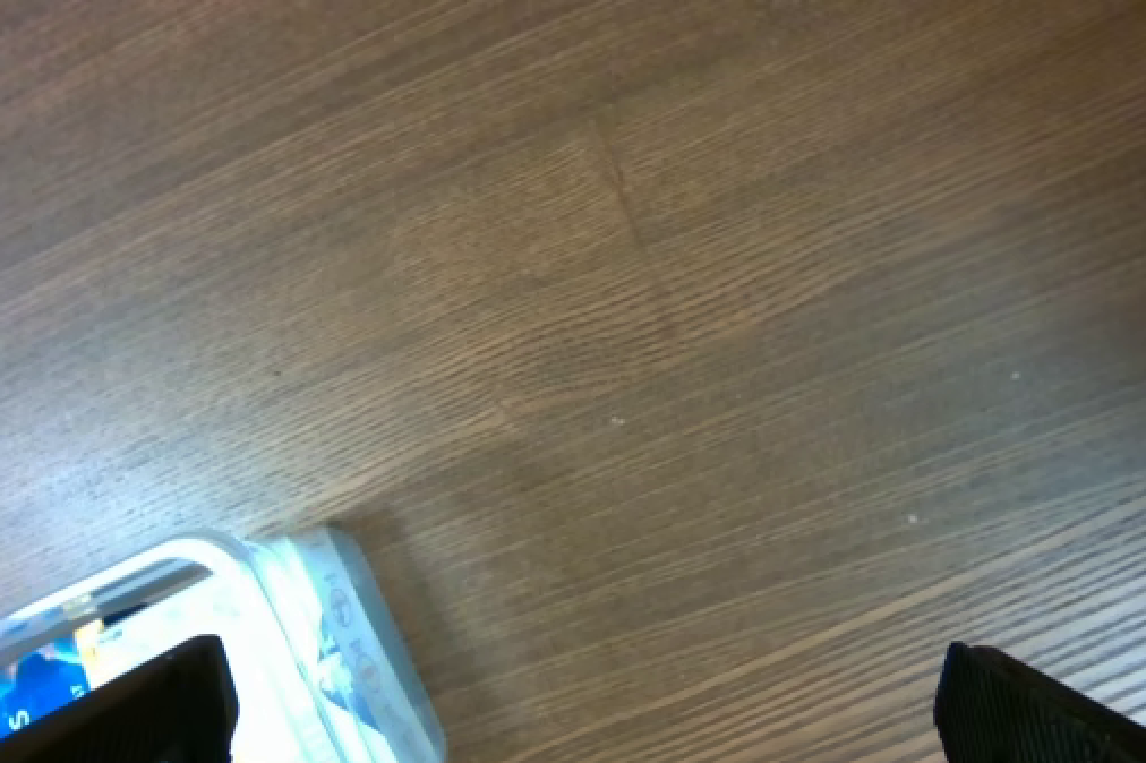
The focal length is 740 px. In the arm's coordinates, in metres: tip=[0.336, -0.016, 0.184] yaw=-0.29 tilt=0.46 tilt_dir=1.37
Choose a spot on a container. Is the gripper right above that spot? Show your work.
Container: pixel (336, 748)
Going straight down, the gripper lands at: (628, 507)
Error right in the picture ≈ -0.098 m
Error up in the picture ≈ -0.079 m
Picture right, in the arm's axes = (cos(yaw), sin(yaw)) = (cos(-0.29), sin(-0.29)) = (0.958, -0.286)
Picture up, in the arm's axes = (-sin(yaw), cos(yaw)) = (0.286, 0.958)
Move = error right · picture right + error up · picture up = -0.098 · (0.958, -0.286) + (-0.079) · (0.286, 0.958) = (-0.116, -0.048) m
Goal = tip + move = (0.336, -0.016) + (-0.116, -0.048) = (0.220, -0.064) m
Distance to move = √((-0.116)² + (-0.048)²) = 0.126 m
Lined up (within 0.02 m)? 0.126 ≥ 0.02, so no
